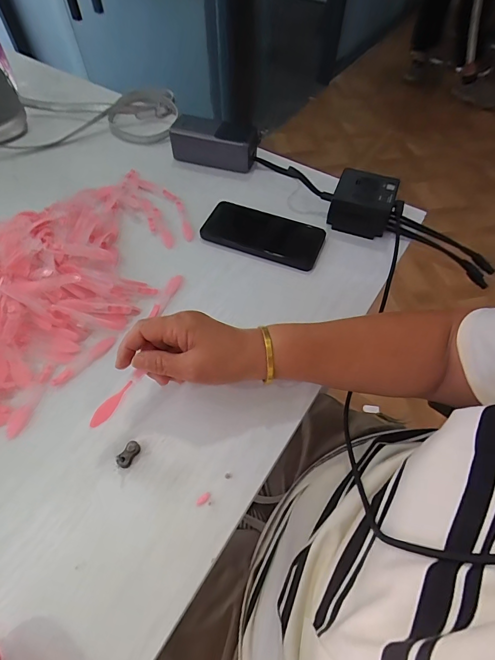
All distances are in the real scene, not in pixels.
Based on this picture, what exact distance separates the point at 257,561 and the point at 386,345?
26.1 centimetres

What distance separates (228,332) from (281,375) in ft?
0.208

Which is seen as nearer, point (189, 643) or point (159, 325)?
point (159, 325)

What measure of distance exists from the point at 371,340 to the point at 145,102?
1.903 ft

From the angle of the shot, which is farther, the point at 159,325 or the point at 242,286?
the point at 242,286

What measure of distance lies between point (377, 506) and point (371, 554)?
4.1 cm

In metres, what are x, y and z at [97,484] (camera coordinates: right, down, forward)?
(-0.134, 0.137, 0.319)

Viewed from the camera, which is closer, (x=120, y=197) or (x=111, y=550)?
(x=111, y=550)

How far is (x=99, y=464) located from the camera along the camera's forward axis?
1.076 feet

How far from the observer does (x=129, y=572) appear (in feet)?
0.936

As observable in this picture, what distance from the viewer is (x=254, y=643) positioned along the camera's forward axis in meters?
0.324

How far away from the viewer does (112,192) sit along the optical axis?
1.709 ft

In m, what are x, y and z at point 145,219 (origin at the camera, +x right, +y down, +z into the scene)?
(-0.143, -0.154, 0.499)

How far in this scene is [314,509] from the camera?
35.4 centimetres

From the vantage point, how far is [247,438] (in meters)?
0.342

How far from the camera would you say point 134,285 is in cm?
42.6

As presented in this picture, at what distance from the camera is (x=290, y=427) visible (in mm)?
345

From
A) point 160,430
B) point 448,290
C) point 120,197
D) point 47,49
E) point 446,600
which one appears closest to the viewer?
point 446,600

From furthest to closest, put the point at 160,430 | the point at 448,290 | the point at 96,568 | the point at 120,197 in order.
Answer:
the point at 448,290 → the point at 120,197 → the point at 160,430 → the point at 96,568

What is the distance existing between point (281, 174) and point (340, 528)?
497 mm

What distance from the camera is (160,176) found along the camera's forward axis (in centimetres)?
57.9

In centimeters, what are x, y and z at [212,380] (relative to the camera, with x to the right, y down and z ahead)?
(-3.0, 4.3, 30.4)

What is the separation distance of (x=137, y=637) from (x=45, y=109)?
2.635 feet
